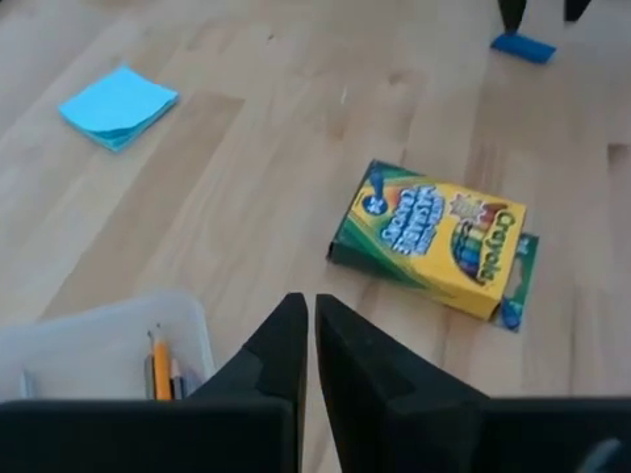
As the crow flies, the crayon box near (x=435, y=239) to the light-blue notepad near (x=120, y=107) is 277 mm.
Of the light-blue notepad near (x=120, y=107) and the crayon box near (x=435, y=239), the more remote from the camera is the light-blue notepad.
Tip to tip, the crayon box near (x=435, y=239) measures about 118 mm.
